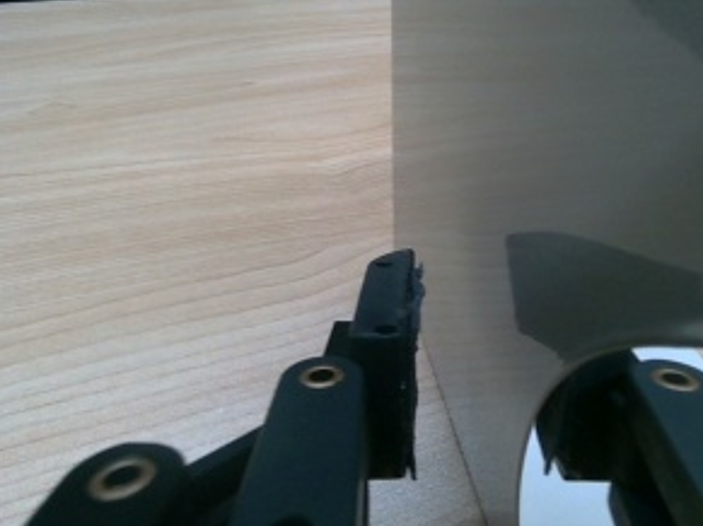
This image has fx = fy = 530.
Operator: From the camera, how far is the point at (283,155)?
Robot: Roughly 253mm
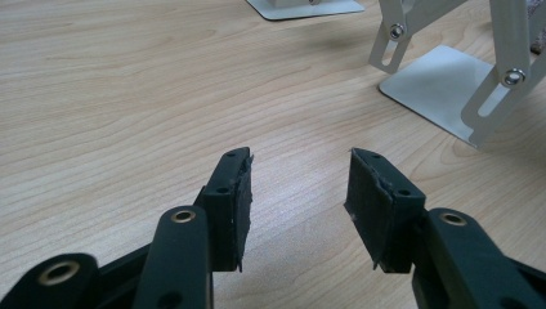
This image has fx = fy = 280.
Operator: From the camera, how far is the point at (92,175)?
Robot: Roughly 151mm
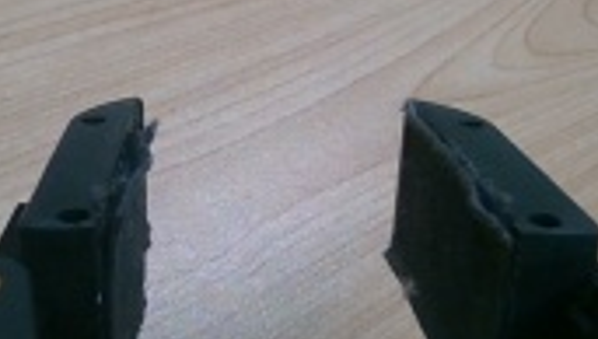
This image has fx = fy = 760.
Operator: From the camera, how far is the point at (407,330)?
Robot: Roughly 144mm
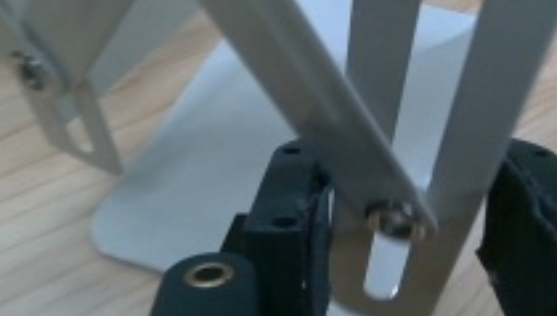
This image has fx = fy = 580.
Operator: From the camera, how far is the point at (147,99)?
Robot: Roughly 183mm
